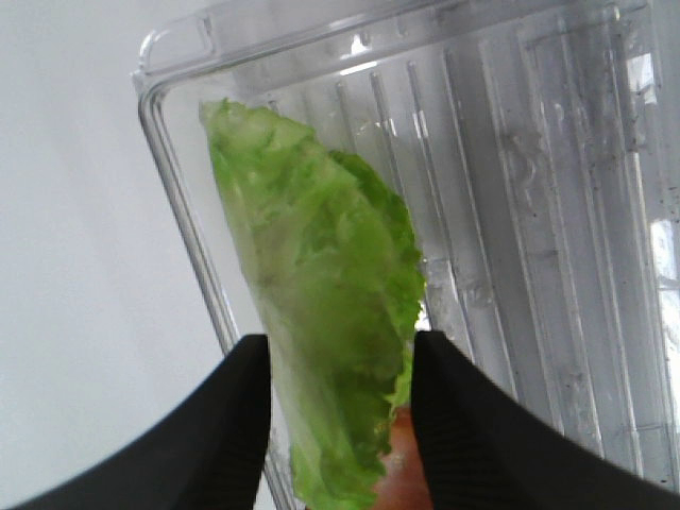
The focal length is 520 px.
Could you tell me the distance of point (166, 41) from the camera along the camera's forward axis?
169 millimetres

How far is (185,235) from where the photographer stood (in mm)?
186

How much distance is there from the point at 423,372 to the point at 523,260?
77 mm

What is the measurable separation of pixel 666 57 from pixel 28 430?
0.269 metres

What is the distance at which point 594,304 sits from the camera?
0.168 meters

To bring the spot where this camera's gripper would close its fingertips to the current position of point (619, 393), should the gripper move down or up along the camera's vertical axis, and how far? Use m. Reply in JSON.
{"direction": "down", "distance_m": 0.022}

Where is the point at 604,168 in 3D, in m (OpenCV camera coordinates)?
(0.079, -0.019, 0.157)

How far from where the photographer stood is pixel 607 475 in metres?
0.065

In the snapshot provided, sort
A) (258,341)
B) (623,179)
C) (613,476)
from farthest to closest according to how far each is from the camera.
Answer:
(623,179), (258,341), (613,476)

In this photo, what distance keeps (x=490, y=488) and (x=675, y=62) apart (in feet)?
0.436

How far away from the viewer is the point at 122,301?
0.650 ft

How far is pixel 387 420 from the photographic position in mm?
113

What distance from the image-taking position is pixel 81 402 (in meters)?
0.214

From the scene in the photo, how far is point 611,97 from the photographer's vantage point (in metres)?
0.151

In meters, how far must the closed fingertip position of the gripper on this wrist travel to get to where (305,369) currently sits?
0.008

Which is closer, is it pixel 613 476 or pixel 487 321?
pixel 613 476

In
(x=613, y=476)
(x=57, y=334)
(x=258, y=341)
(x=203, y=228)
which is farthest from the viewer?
(x=57, y=334)

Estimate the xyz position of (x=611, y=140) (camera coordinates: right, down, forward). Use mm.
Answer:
(80, -27, 154)

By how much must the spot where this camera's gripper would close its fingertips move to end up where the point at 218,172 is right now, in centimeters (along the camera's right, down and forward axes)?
(-3.1, -4.7, 1.5)

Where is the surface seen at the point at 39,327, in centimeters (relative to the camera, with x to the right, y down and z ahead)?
(-11.7, 3.8, 20.8)

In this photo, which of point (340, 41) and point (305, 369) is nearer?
point (305, 369)

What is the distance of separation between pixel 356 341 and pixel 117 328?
0.127 meters

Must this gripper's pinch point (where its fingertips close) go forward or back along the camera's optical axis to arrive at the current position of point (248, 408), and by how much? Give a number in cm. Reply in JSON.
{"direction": "back", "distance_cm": 2.6}

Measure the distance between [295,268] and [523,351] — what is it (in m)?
0.096

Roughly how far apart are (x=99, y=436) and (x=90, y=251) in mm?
80

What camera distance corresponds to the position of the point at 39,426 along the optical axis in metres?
0.222

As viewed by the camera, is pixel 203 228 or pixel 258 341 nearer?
pixel 258 341
